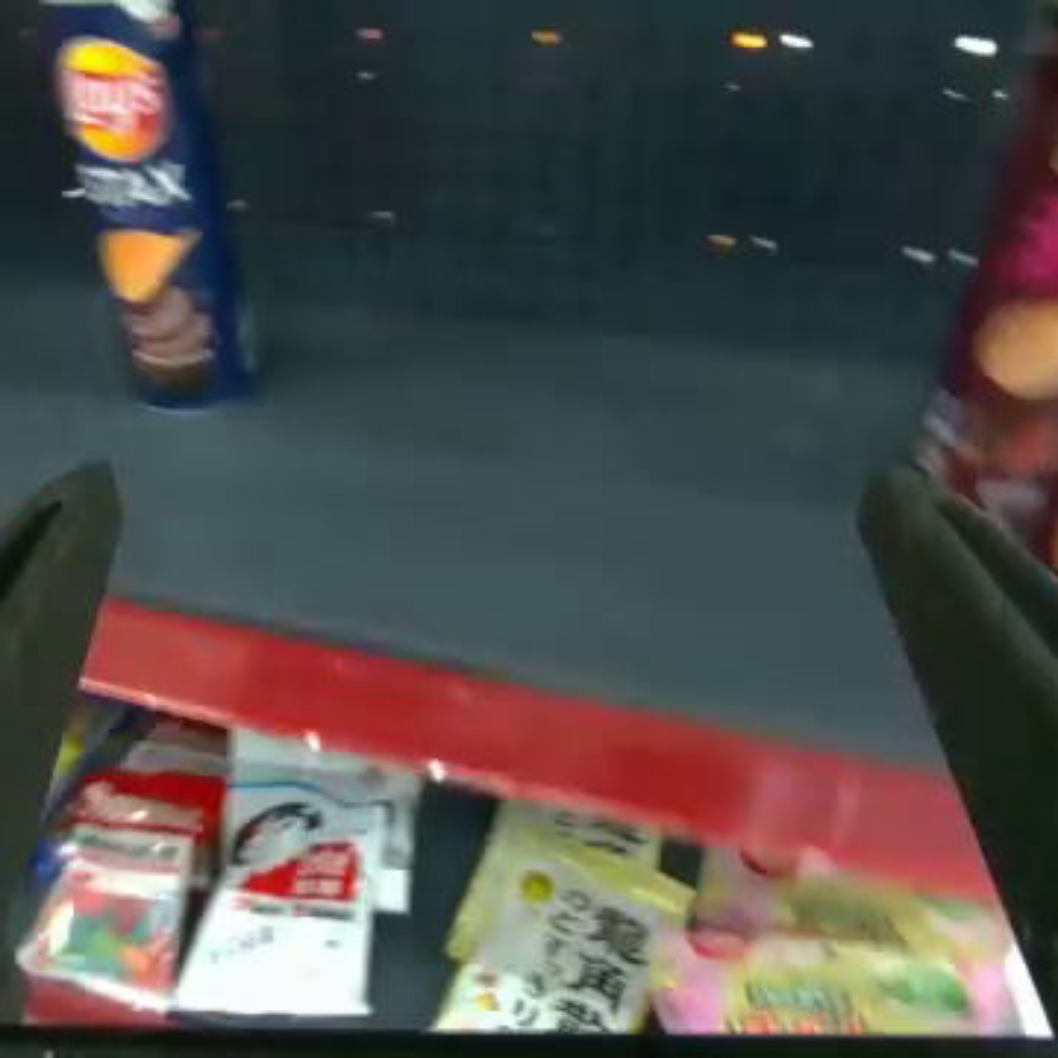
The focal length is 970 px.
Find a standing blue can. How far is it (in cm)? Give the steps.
Pixel: (151, 204)
Edge pixels: (95, 208), (222, 186)
Apparent size = √((222 − 95)² + (208 − 186)²) = 129 px
Real size ≈ 6.0 cm
Depth = focal length × real size ÷ apparent size = 970 × 6.0 ÷ 129 = 45.1 cm
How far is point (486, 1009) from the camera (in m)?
0.657
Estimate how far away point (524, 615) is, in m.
0.379
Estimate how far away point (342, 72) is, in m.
0.565
